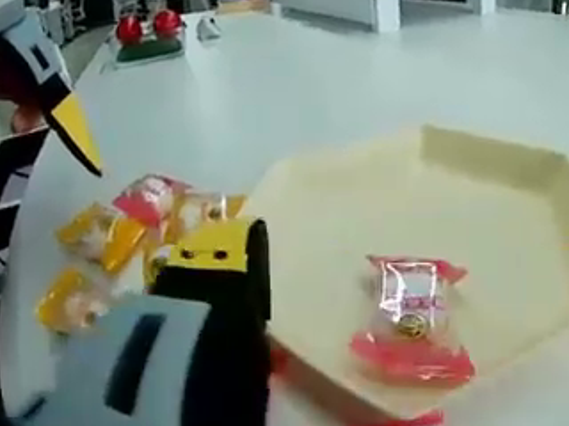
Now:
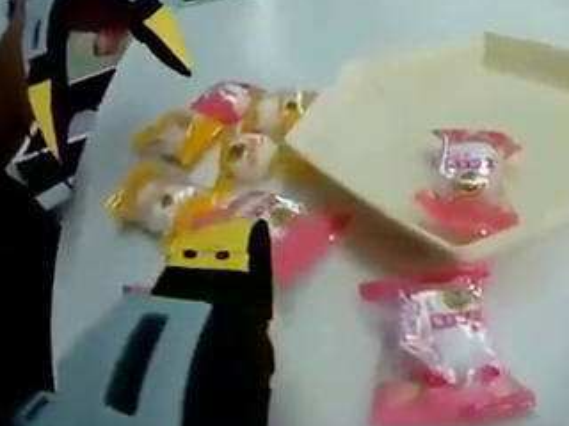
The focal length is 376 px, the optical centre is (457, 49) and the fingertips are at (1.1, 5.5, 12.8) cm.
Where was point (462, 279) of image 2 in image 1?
out of view
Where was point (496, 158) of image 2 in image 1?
[440, 294]
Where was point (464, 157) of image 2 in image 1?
[403, 295]
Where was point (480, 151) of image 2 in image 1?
[421, 287]
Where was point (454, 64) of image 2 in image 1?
[390, 164]
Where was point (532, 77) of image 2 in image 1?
[478, 176]
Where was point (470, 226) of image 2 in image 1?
[415, 377]
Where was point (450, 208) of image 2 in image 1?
[392, 356]
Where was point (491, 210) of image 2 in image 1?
[439, 354]
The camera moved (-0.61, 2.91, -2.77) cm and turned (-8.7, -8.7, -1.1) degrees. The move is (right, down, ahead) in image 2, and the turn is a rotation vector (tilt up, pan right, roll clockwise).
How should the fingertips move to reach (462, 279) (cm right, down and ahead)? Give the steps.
In image 1: out of view, so can't triangulate
Depth by eye ≈ 12.1 cm
Right of the camera ≈ 0.2 cm
Down from the camera ≈ 8.6 cm
From the fingertips = (right, down, depth) − fingertips = (0.2, 8.6, 12.1) − (1.1, 5.5, 12.8) = (-0.9, 3.1, -0.7) cm
Between the fingers? no
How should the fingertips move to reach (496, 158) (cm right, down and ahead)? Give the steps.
In image 1: (440, 294)
Lens distortion: too large to triangulate
Depth by eye ≈ 17.4 cm
Right of the camera ≈ 1.9 cm
Down from the camera ≈ 5.3 cm
From the fingertips = (right, down, depth) − fingertips = (1.9, 5.3, 17.4) − (1.1, 5.5, 12.8) = (0.8, -0.2, 4.6) cm
Between the fingers? no
